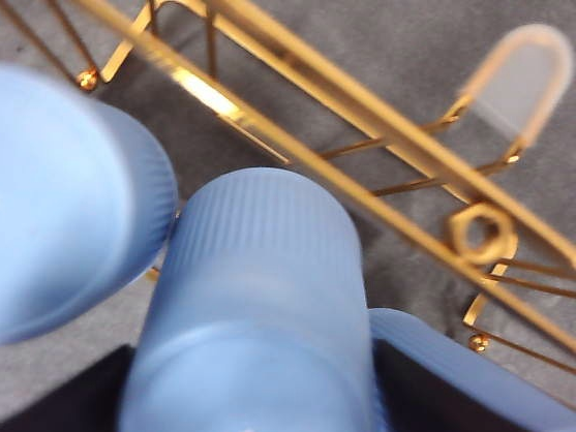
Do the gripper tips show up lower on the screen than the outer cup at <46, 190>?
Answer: yep
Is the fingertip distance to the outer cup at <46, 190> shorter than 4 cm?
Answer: nope
